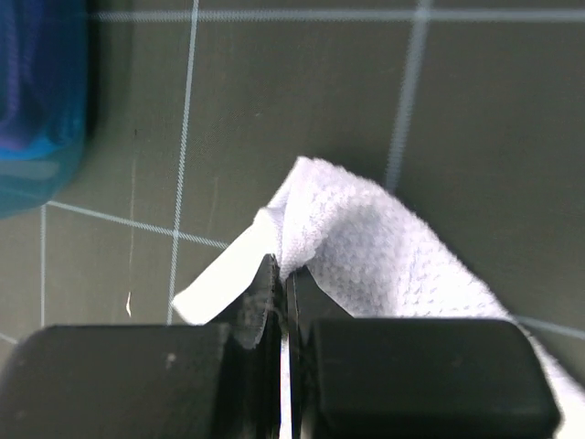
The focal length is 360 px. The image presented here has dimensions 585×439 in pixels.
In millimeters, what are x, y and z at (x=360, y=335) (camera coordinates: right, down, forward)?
(6, 11, 34)

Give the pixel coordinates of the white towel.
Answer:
(384, 247)

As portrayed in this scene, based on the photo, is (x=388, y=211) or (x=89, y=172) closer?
(x=388, y=211)

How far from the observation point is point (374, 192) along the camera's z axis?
0.14m

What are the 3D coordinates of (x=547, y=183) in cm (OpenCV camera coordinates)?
(9.1, -1.4, 12.7)

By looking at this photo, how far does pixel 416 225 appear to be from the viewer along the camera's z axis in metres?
0.14

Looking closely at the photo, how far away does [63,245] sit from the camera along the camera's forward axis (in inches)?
8.80

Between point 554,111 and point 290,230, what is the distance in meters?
0.10

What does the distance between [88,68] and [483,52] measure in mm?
196

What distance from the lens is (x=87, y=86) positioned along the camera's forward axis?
7.41 inches

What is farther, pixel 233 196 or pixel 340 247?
pixel 233 196

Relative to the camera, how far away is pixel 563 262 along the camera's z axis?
128 mm

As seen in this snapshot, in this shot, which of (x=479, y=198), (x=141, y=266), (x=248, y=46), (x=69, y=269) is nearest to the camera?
(x=479, y=198)

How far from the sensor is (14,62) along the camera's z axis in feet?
0.48

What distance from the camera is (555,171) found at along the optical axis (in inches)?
4.94

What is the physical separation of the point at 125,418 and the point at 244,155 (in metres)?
0.15

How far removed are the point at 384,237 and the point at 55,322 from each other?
22.4 cm

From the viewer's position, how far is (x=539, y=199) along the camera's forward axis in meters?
0.13
